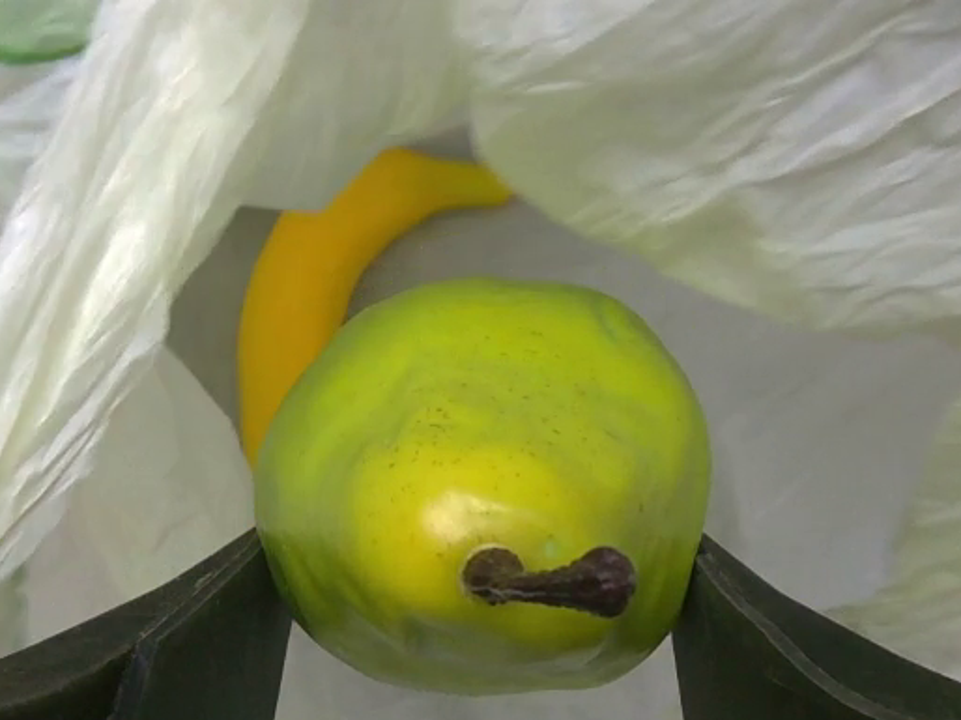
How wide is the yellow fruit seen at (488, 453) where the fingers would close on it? Something like 0.071 m.
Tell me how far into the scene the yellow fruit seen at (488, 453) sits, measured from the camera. 0.107 m.
